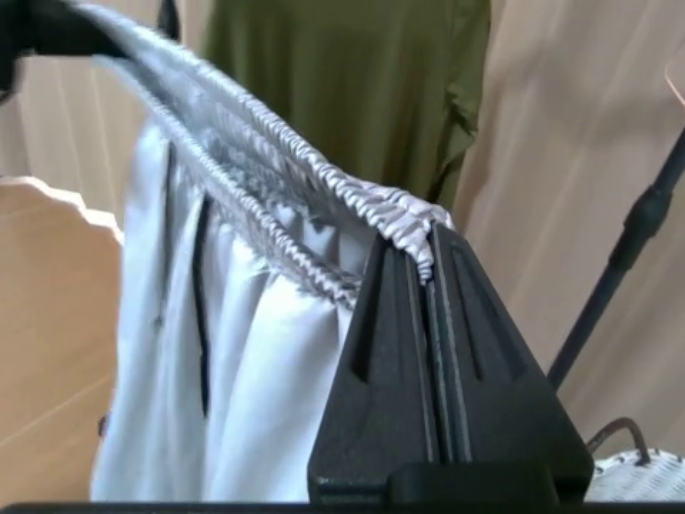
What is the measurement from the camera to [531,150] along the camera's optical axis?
0.659 meters

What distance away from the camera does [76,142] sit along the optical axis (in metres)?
1.139

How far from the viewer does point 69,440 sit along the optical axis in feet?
2.948

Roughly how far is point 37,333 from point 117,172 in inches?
15.86

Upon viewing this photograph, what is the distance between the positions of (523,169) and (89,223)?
3.988 feet

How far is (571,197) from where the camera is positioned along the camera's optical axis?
666mm

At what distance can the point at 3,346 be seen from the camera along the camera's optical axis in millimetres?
1040

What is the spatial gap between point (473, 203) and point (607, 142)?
0.218 meters

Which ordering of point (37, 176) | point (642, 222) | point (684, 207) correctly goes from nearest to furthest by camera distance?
1. point (642, 222)
2. point (684, 207)
3. point (37, 176)

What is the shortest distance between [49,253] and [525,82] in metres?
1.236

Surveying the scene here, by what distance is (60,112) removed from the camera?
43.65 inches

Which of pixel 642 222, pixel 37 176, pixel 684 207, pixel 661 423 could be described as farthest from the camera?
pixel 37 176

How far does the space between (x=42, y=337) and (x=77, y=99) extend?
20.75 inches

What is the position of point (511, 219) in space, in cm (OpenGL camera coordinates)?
(27.5, 6.2, -72.9)

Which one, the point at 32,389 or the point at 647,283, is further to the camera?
the point at 32,389

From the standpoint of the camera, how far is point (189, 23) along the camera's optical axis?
0.809m

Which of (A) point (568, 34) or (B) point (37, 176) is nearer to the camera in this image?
(A) point (568, 34)

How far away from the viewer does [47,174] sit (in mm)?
1277

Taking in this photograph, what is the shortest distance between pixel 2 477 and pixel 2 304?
1.439 ft

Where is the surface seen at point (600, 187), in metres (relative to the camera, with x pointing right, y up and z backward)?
(0.375, 0.101, -0.639)

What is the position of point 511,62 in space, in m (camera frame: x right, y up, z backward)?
(0.232, 0.267, -0.611)

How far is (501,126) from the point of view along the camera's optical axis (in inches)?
26.04
